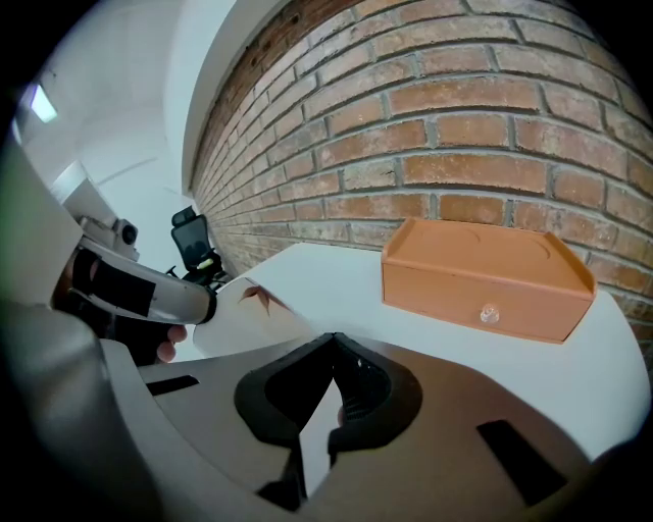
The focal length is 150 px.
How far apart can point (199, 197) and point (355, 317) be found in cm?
197.2

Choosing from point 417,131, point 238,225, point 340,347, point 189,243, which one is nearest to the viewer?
point 340,347

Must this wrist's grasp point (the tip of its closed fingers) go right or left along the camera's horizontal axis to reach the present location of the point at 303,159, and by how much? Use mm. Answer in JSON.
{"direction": "left", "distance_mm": 59}

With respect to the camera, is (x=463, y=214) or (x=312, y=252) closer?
(x=463, y=214)

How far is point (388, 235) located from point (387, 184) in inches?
3.76

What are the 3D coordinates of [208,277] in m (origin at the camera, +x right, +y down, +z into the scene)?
(-1.190, 0.172, 1.262)

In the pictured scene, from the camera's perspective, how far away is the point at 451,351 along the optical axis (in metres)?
0.112

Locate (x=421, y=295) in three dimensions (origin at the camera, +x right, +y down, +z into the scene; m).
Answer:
(0.095, 0.037, 0.148)

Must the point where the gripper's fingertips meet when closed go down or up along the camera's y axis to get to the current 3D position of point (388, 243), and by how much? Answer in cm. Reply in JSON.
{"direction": "up", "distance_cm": 7.2}

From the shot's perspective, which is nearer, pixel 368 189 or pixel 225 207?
pixel 368 189

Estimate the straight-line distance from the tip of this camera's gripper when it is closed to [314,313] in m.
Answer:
0.099

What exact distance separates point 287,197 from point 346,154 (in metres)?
0.227

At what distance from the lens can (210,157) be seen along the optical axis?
2.193 feet

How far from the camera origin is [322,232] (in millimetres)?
400

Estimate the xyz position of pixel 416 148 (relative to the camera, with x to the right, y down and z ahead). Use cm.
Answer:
(12.8, -16.9, 18.5)

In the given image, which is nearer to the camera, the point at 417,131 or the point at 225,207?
the point at 417,131

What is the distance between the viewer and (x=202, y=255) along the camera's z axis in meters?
1.434

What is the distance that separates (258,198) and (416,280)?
1.908ft

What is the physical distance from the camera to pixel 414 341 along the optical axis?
0.135m

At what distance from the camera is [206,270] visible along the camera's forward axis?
133.7 centimetres

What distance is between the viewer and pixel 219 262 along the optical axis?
4.788 feet

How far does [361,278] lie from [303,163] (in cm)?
29.5

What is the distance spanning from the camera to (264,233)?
62.5 centimetres

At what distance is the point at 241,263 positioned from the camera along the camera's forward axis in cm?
116.0

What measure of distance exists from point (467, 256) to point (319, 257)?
280 millimetres

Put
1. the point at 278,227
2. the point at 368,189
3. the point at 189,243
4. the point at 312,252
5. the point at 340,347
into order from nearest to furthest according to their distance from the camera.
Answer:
the point at 340,347 → the point at 368,189 → the point at 312,252 → the point at 278,227 → the point at 189,243

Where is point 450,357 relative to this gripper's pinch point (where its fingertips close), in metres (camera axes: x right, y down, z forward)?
(0.117, 0.037, 0.001)
